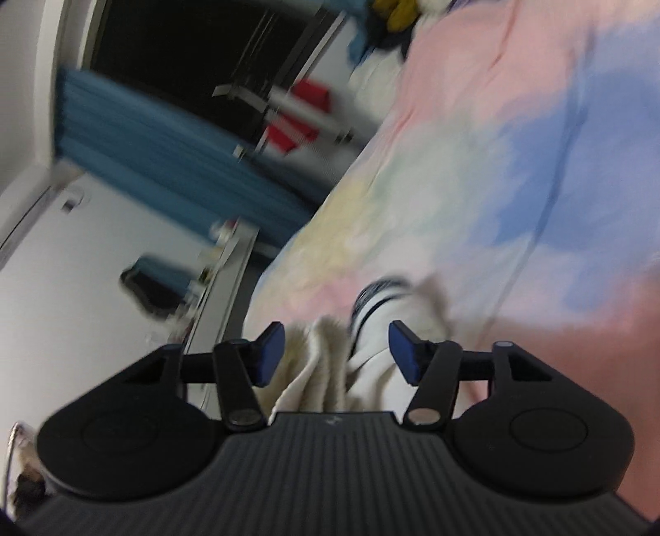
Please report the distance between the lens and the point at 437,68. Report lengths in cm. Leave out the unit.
36.7
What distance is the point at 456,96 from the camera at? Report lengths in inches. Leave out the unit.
12.8
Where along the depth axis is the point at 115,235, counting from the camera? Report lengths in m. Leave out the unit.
1.883
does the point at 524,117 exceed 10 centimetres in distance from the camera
Yes
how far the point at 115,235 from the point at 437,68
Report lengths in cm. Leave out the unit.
236.1
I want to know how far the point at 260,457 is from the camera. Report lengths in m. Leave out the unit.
0.047
